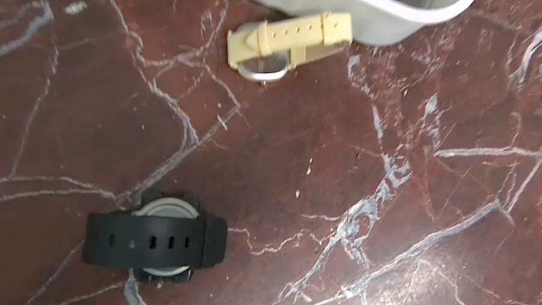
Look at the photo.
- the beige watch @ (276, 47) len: 7.5 cm.
